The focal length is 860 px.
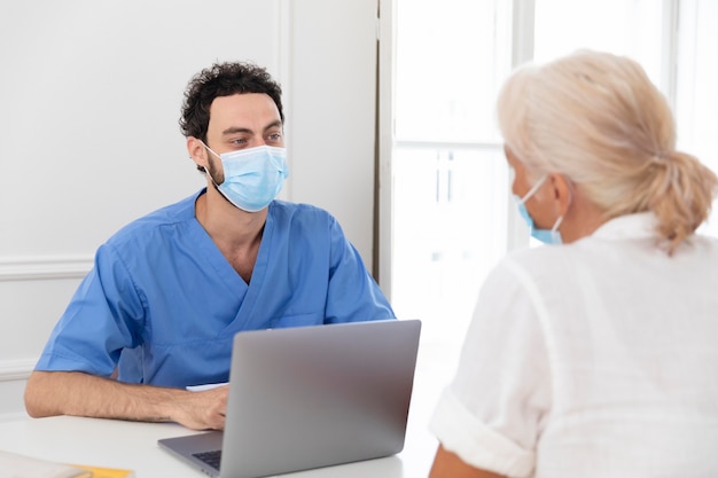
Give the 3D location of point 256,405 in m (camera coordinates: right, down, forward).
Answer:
(-0.14, 0.23, 1.19)

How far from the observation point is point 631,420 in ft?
2.89

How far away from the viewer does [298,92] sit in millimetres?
2656

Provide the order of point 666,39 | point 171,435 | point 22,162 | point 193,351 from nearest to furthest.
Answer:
1. point 171,435
2. point 193,351
3. point 22,162
4. point 666,39

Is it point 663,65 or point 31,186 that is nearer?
point 31,186

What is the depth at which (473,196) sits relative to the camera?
10.4 ft

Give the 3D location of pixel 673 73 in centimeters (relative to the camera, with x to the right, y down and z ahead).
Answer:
(132, -69, 359)

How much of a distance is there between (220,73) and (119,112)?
50cm

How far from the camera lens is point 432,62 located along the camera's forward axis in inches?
119

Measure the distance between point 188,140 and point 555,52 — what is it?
185 cm

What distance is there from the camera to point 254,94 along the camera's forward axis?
1945 mm

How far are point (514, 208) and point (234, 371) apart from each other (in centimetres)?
213

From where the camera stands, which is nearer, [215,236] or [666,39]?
[215,236]

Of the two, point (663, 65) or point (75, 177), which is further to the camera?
point (663, 65)

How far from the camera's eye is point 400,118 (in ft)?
9.83

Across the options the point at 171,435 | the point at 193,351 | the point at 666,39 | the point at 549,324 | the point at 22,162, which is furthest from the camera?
the point at 666,39

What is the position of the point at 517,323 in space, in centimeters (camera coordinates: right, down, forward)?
(17, 9, 89)

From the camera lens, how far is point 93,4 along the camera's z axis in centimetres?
233

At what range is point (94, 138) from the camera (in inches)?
92.4

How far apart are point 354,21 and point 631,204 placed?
1.91 metres

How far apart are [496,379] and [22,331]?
1739 mm

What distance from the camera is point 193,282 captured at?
182 centimetres

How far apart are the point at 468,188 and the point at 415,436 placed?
176 cm
